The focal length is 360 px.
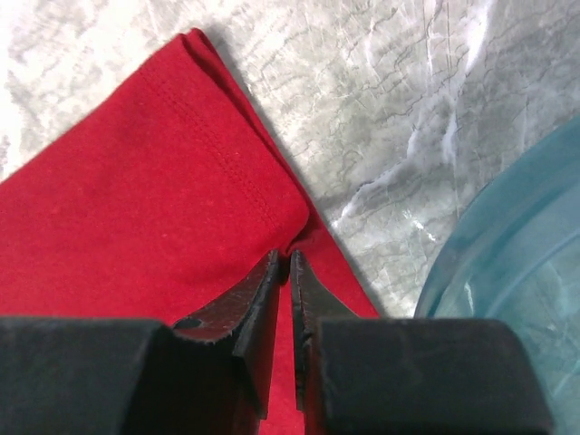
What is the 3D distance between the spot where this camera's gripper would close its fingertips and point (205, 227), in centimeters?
5.5

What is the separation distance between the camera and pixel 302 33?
0.15m

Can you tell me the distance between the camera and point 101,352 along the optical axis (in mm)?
32

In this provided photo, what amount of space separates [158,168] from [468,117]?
0.14 m

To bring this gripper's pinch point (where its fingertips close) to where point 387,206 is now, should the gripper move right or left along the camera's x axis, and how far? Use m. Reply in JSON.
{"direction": "right", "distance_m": 0.048}

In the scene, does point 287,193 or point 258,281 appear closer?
point 258,281

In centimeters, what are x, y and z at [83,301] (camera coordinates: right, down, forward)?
(-12.8, 5.1, 21.1)

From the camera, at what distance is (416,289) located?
7.28 inches

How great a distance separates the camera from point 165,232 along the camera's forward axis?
187 mm

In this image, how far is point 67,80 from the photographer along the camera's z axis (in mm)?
168

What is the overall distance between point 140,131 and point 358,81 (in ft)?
0.34

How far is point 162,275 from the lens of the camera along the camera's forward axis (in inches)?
7.72

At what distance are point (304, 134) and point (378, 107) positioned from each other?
0.113 ft

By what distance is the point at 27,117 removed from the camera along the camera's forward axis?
0.584 feet

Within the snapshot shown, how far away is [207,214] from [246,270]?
3.6cm

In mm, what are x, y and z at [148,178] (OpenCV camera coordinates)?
(-74, -19, 177)

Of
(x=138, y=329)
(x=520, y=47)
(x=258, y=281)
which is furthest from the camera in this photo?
(x=520, y=47)

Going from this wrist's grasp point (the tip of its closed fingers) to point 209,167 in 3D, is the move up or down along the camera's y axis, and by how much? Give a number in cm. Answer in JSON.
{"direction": "up", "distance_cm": 4.2}

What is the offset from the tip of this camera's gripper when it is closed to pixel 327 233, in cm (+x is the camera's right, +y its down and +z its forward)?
(2.0, -1.0, 2.8)

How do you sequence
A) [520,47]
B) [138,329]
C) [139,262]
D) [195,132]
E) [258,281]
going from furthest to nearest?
[139,262] > [195,132] > [520,47] > [258,281] > [138,329]

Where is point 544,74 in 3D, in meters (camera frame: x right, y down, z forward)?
(0.099, -0.056, 0.141)

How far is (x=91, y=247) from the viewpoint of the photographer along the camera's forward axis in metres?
0.20

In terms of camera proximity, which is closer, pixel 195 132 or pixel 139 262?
pixel 195 132

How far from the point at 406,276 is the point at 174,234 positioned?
0.12m

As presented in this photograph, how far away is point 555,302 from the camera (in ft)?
0.58

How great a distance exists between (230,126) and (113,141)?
0.06m
